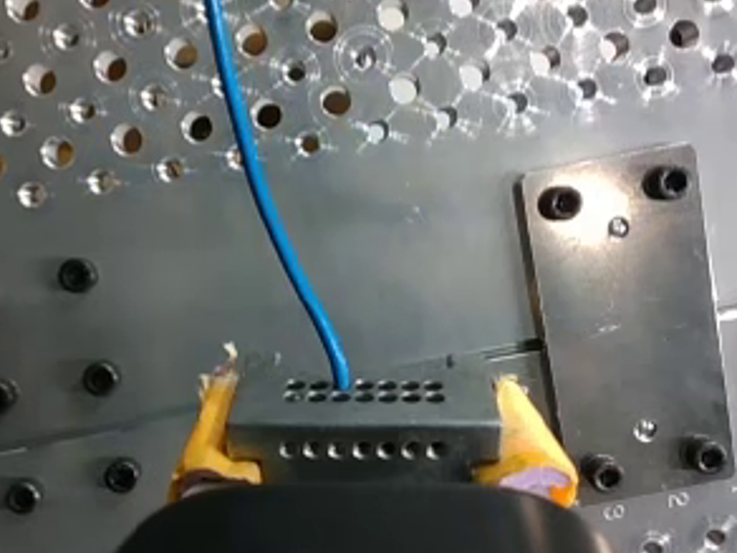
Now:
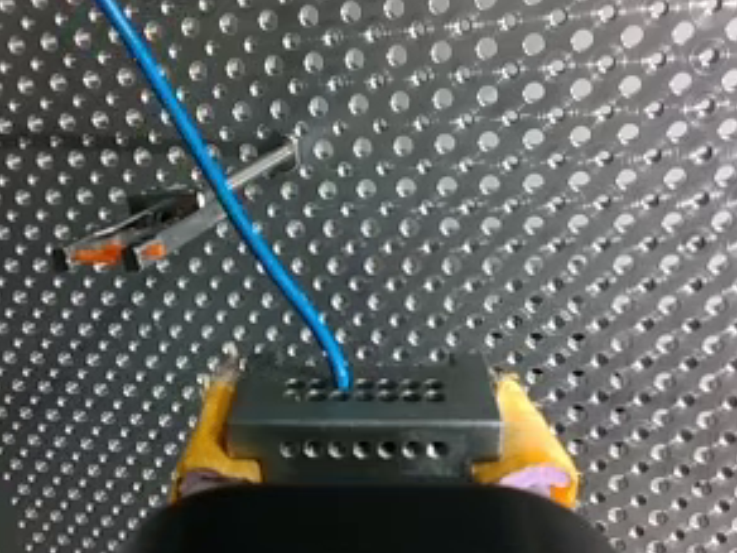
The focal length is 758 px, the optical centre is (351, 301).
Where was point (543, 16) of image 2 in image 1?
out of view
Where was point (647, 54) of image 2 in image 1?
out of view
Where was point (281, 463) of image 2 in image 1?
moved
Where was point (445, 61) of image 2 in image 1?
out of view
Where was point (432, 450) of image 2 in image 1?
moved
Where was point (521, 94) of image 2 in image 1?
out of view
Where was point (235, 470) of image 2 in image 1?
moved
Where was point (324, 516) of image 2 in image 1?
on the gripper
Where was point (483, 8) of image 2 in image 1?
out of view
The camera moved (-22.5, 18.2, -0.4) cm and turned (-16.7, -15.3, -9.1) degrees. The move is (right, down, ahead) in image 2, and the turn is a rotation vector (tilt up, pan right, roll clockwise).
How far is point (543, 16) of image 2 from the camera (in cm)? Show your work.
Match in image 1: out of view, so can't triangulate
Estimated depth ≈ 32.4 cm
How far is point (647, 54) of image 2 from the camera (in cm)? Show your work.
Match in image 1: out of view, so can't triangulate
Estimated depth ≈ 31.9 cm
